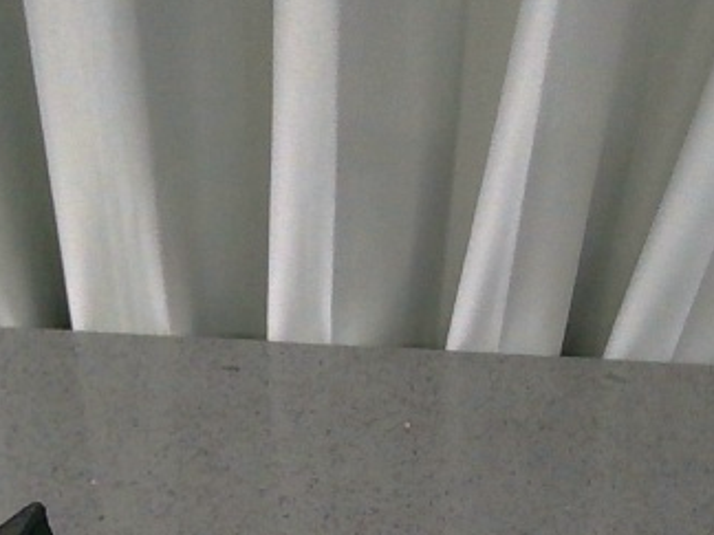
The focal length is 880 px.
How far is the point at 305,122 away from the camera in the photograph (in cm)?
56.2

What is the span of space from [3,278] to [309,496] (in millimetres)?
302

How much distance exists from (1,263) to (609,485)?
0.449 metres

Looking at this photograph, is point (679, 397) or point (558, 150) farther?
point (679, 397)

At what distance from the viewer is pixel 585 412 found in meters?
0.593

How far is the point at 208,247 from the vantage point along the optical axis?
2.141 ft

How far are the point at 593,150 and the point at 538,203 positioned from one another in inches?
1.86

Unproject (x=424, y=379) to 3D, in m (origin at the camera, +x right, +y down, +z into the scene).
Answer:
(0.048, 0.080, 0.623)

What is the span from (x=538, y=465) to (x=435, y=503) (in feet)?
0.252

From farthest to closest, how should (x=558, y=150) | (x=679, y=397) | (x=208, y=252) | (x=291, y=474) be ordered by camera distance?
(x=208, y=252) > (x=679, y=397) > (x=558, y=150) > (x=291, y=474)

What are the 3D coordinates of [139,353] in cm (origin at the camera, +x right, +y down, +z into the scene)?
(-16.0, 6.4, 64.2)

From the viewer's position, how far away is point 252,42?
58.2cm

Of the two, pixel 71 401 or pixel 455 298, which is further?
pixel 455 298

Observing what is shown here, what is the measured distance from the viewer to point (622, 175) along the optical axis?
61.1cm

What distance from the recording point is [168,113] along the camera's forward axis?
582 mm

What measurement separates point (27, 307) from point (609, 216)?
43.8cm

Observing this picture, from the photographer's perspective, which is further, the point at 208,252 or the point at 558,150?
the point at 208,252

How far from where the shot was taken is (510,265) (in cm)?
61.3

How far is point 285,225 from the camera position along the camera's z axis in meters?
0.607

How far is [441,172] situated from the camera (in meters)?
0.625

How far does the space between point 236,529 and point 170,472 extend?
0.215 ft

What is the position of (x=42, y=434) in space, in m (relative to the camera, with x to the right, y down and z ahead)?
(-0.201, 0.107, 0.549)

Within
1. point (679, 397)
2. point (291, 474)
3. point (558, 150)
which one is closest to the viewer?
point (291, 474)
